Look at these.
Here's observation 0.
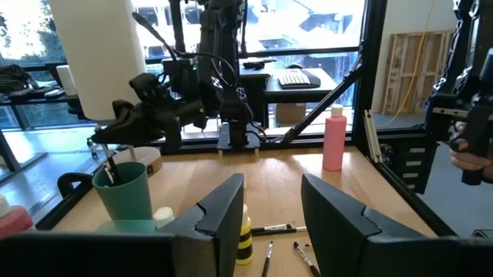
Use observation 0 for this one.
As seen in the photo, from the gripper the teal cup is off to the left.
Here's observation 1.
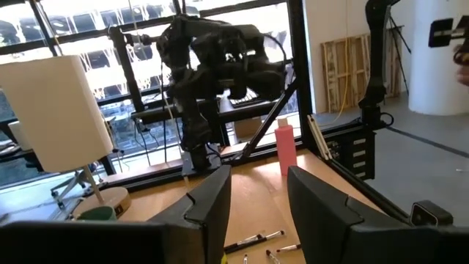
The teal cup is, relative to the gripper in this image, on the left.
